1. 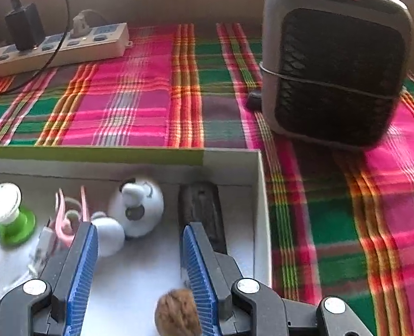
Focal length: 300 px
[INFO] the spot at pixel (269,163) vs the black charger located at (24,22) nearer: spot at pixel (269,163)
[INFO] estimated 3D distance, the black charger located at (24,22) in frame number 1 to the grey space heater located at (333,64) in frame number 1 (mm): 397
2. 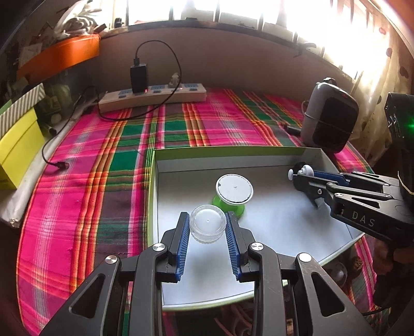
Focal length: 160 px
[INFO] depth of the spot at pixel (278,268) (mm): 60
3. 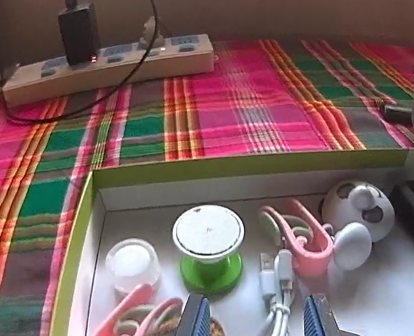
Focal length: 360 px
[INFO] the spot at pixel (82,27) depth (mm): 371
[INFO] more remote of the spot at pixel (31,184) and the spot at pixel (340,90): spot at pixel (340,90)
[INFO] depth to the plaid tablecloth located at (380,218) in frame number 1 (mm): 194
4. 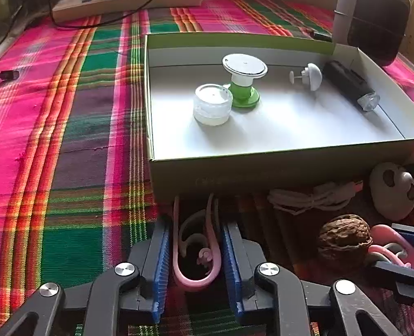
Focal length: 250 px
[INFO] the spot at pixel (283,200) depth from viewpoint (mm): 134
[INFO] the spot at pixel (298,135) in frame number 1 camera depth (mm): 231
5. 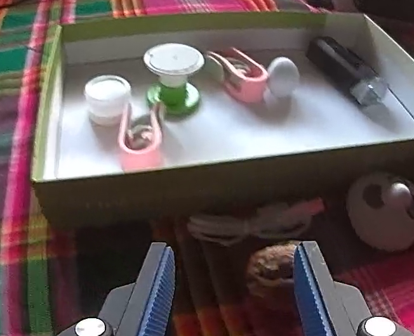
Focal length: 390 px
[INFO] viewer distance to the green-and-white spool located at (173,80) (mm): 221
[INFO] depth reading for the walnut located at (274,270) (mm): 145
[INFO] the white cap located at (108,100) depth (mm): 214
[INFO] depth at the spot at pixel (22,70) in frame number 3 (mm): 409
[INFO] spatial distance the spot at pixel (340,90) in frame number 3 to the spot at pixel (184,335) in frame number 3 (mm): 331
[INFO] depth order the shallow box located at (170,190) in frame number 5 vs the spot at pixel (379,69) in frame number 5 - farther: spot at pixel (379,69) in frame number 5
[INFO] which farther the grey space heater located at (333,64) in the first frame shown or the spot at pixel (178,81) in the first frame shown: spot at pixel (178,81) in the first frame shown
